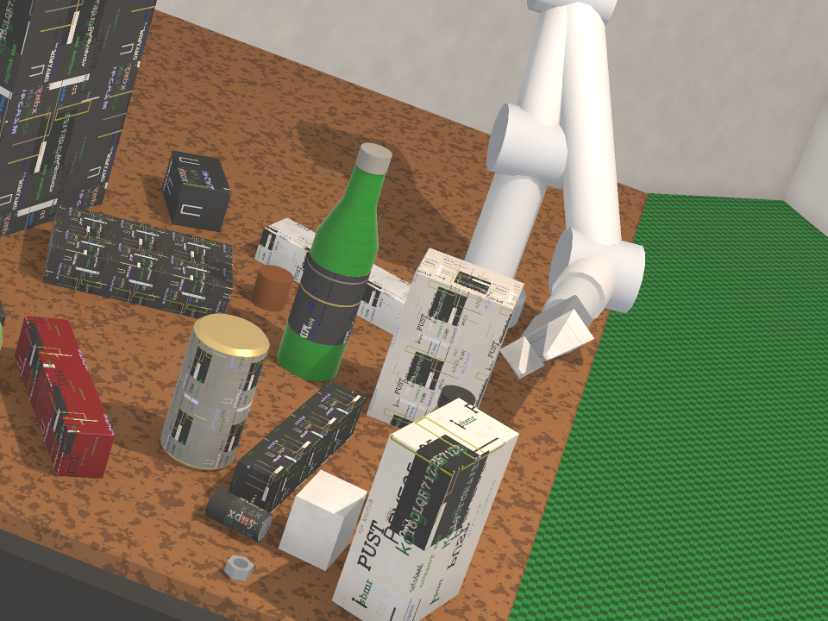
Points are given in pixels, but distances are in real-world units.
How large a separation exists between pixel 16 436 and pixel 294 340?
0.33 meters

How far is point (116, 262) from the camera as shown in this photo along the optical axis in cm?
209.3

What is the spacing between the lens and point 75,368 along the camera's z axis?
1.89m

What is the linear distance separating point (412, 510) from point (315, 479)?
14.1 centimetres

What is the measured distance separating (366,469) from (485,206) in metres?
0.41

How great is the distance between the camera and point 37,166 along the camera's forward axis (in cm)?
214.6

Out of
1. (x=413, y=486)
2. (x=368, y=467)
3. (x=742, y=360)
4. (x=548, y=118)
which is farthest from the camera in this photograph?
(x=742, y=360)

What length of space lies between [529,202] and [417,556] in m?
0.62

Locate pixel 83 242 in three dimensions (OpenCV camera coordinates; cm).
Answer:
(-31.5, -6.4, 210.5)

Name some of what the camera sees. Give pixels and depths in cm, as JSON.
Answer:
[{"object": "cylinder", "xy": [272, 288], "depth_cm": 217.7}]

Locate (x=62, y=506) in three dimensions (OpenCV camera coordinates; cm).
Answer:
(-28.3, 15.8, 178.0)

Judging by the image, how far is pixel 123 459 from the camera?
1.87m

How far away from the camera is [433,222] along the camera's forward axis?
2501 millimetres

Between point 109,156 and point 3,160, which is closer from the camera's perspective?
point 3,160

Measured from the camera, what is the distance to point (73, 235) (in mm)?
2112

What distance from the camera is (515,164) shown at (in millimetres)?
2222

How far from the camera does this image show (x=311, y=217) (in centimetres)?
241.2
